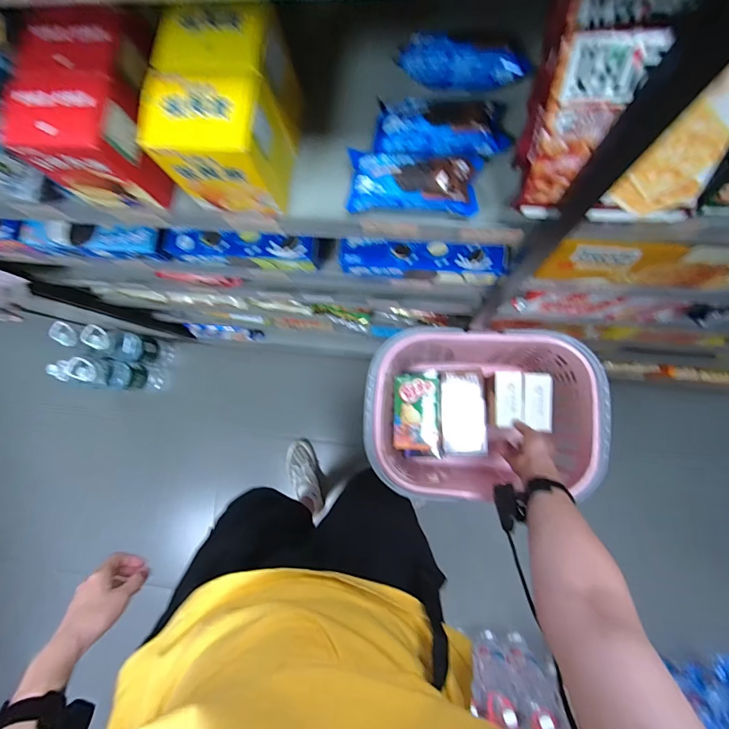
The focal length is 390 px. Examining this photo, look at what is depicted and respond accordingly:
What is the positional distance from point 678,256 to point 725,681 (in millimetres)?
1596

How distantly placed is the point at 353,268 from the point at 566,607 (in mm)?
453

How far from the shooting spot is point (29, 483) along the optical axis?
168.3 cm

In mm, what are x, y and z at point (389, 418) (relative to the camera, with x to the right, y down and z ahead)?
(54, 116, 842)

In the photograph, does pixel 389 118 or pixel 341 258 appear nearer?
pixel 389 118

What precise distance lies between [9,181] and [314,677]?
535 millimetres

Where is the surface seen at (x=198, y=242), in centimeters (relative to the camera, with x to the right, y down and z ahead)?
(-23.3, -17.2, 54.5)

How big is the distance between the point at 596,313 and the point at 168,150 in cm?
63.9

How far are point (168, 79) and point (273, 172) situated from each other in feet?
0.323

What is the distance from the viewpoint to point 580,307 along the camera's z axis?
2.071 feet

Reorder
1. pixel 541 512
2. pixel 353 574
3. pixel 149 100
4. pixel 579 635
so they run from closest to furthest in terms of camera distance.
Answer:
pixel 149 100, pixel 579 635, pixel 353 574, pixel 541 512

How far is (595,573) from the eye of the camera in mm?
399

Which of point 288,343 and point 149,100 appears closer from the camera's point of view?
point 149,100

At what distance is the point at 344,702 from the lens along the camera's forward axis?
28.1 centimetres

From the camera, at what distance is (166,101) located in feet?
0.993

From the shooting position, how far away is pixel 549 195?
30.8 cm

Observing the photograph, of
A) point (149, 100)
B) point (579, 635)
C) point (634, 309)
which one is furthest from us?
point (634, 309)

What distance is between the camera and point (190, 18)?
30.9 cm

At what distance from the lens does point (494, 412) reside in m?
0.798

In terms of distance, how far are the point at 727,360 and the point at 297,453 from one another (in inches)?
51.41

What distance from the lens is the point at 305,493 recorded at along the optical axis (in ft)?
4.379

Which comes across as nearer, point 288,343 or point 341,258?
point 341,258

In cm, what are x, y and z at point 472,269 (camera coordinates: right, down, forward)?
(13.7, -12.1, 49.4)
